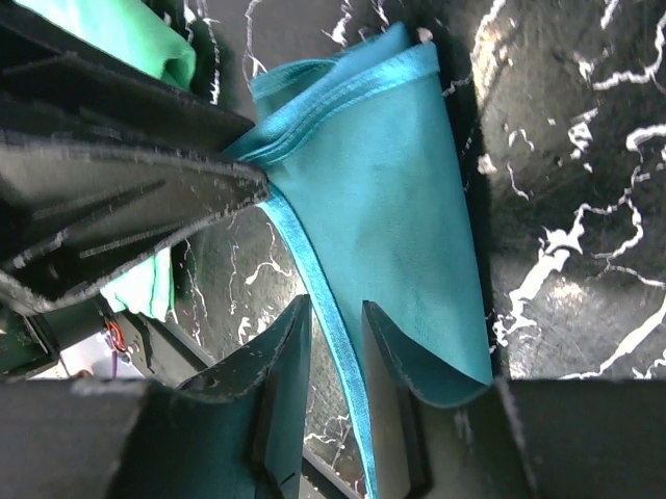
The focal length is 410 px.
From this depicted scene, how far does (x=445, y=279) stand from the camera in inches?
5.99

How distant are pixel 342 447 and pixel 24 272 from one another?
0.745 ft

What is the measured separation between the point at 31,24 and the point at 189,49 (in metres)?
0.104

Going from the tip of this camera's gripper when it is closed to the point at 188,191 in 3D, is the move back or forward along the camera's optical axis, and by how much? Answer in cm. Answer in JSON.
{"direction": "back", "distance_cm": 2.1}

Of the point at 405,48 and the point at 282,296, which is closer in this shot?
the point at 405,48

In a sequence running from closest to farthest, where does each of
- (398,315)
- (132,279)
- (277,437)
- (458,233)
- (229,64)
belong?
(277,437) < (458,233) < (398,315) < (229,64) < (132,279)

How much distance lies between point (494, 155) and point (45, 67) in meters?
0.139

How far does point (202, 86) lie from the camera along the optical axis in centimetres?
22.2

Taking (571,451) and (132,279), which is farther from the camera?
(132,279)

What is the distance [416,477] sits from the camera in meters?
0.062

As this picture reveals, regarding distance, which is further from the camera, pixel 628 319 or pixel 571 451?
pixel 628 319

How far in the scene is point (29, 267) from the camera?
121 mm

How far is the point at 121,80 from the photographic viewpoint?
123mm

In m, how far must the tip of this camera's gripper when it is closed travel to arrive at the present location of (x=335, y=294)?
0.035

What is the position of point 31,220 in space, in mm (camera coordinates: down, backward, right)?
(-9, -114, -87)

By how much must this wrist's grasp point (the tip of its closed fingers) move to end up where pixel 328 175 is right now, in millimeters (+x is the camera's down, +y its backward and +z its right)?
(-49, -2, -2)

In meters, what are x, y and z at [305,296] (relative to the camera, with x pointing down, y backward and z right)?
(0.016, -0.157, -0.012)

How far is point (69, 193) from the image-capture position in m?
0.111

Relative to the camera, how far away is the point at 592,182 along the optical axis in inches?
4.87

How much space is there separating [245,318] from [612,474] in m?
0.280

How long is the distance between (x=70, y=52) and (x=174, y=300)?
10.90 inches

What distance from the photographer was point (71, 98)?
0.400ft

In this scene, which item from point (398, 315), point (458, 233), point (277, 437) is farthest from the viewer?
point (398, 315)

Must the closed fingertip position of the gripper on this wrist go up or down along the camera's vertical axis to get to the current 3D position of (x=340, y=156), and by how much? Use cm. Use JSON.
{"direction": "up", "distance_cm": 5.4}

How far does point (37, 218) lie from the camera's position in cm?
11.5

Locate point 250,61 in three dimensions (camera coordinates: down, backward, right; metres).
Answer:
(-0.091, -0.192, -0.041)

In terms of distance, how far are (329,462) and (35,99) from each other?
0.284 meters
